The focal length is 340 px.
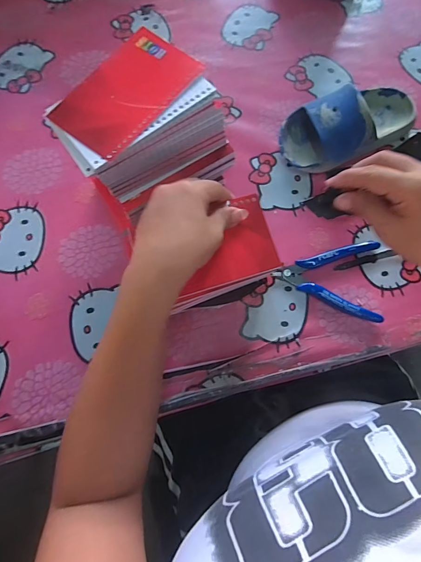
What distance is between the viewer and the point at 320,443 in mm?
236

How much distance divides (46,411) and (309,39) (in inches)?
22.14

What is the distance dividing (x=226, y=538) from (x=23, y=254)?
1.139ft

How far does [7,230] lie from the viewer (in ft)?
1.37

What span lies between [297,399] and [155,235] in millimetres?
289

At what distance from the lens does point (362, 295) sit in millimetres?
359

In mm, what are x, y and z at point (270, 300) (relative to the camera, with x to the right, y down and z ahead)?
(68, 19, 369)

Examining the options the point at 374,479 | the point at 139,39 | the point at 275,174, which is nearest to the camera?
the point at 374,479

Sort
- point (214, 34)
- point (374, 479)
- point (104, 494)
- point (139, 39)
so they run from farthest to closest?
point (214, 34) > point (139, 39) > point (104, 494) > point (374, 479)

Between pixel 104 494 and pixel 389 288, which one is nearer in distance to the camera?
pixel 104 494

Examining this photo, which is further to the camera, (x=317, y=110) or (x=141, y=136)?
(x=317, y=110)

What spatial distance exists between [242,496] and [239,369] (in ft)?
0.45

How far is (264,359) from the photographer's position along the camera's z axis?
1.164 ft

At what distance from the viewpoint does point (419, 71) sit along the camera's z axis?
41.5cm

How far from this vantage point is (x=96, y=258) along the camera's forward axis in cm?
40.1

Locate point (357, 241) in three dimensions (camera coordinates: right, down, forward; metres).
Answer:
(0.173, -0.047, 0.377)

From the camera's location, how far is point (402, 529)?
0.17 meters

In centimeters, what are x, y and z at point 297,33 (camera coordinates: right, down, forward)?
(12.5, -35.3, 44.8)

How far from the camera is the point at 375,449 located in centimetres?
20.2

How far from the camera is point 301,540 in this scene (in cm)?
18.3

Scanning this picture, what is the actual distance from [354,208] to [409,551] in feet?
0.75

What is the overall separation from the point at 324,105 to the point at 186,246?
252 mm

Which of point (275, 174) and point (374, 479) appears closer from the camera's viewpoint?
point (374, 479)
